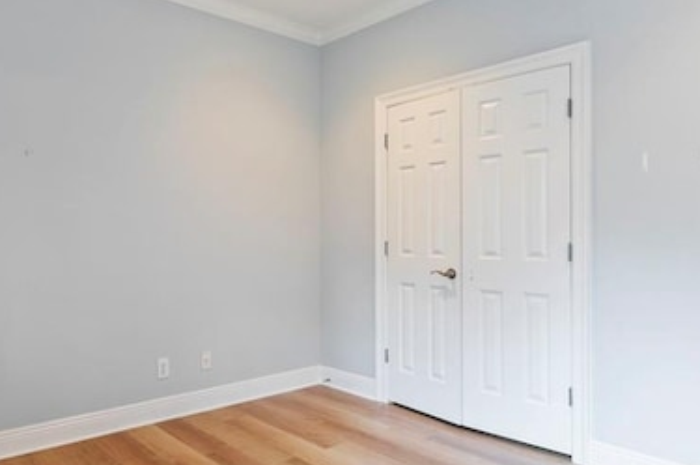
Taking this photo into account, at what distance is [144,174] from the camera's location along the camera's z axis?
3.28 meters

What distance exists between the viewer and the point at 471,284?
133 inches

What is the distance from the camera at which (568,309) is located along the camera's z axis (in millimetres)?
2987

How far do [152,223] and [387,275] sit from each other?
5.44ft

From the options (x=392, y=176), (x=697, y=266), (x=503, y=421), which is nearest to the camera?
(x=697, y=266)

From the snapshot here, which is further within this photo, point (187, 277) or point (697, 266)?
point (187, 277)

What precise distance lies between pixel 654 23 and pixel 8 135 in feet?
10.7

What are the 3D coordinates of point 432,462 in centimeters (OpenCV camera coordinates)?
(41, 121, 290)

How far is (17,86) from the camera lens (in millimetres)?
2747

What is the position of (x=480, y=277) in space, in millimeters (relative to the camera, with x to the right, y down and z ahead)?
(756, 270, 3343)

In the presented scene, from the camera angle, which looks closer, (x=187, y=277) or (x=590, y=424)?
(x=590, y=424)

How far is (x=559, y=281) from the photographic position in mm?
3023

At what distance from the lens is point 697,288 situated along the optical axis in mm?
2601

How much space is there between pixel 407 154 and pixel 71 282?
2.28 metres

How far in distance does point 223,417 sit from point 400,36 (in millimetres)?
2814

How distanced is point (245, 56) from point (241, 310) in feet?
5.97

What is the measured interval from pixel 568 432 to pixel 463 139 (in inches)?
68.3

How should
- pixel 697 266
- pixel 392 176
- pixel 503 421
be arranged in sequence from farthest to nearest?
pixel 392 176 → pixel 503 421 → pixel 697 266

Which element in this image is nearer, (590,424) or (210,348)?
(590,424)

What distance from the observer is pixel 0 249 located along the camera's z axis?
2.69 metres

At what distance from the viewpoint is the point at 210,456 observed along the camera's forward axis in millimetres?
2834

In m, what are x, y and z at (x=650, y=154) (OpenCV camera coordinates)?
(1.38, -0.36, 2.73)

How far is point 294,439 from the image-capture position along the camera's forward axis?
10.2 ft
